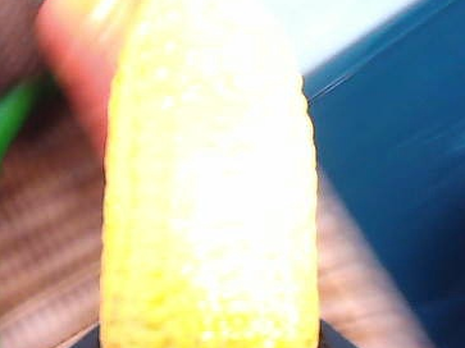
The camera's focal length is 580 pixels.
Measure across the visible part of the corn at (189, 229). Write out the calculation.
Physical size ≈ 3.8 cm
Edge pixels: (103, 229), (315, 229)
Apparent size = 315 - 103 = 212 px
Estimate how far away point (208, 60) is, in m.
0.100
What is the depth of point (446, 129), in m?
0.323
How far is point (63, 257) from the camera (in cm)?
26.9
